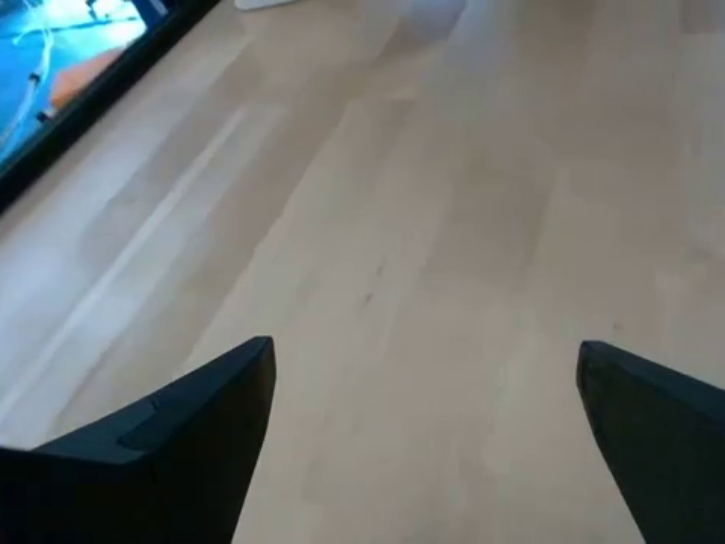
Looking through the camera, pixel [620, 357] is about 9.3 centimetres away.
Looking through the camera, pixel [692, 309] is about 17.5 centimetres away.
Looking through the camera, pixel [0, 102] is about 277.3 centimetres away.
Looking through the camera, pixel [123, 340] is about 24.9 centimetres away.
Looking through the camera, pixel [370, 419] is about 18.5 centimetres away.
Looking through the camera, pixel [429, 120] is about 29.2 centimetres away.
